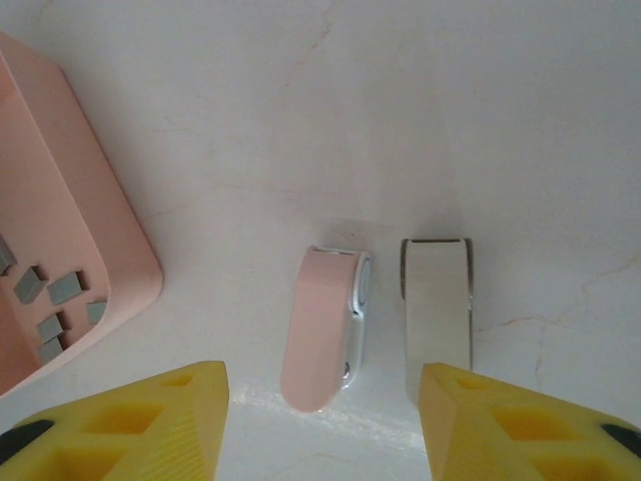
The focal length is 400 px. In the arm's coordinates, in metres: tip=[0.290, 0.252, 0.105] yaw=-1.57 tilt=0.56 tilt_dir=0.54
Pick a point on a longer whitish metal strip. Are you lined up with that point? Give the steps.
Longer whitish metal strip: pixel (436, 311)
Going straight down, the gripper lands at: (383, 315)
Offset right in the picture ≈ 0.024 m
Offset up in the picture ≈ 0.009 m
Picture right, in the arm's axes = (cos(yaw), sin(yaw)) = (cos(-1.57), sin(-1.57)) = (0.001, -1.000)
Picture up, in the arm's axes = (-sin(yaw), cos(yaw)) = (1.000, 0.001)
Move = offset right × picture right + offset up × picture up = 0.024 × (0.001, -1.000) + 0.009 × (1.000, 0.001) = (0.009, -0.024) m
New position = tip + move = (0.290, 0.252) + (0.009, -0.024) = (0.299, 0.228) m
Length of the move = √(0.009² + (-0.024)²) = 0.026 m
Lined up (within 0.02 m)? 0.026 ≥ 0.02, so no
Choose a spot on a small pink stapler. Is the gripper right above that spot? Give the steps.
Small pink stapler: pixel (327, 332)
Going straight down, the gripper lands at: (383, 315)
Offset right in the picture ≈ -0.016 m
Offset up in the picture ≈ -0.001 m
Picture right, in the arm's axes = (cos(yaw), sin(yaw)) = (cos(-1.57), sin(-1.57)) = (0.001, -1.000)
Picture up, in the arm's axes = (-sin(yaw), cos(yaw)) = (1.000, 0.001)
Move = offset right × picture right + offset up × picture up = -0.016 × (0.001, -1.000) + (-0.001) × (1.000, 0.001) = (-0.001, 0.016) m
New position = tip + move = (0.290, 0.252) + (-0.001, 0.016) = (0.289, 0.268) m
Length of the move = √((-0.001)² + 0.016²) = 0.016 m
Lined up (within 0.02 m)? 0.016 < 0.02, so yes
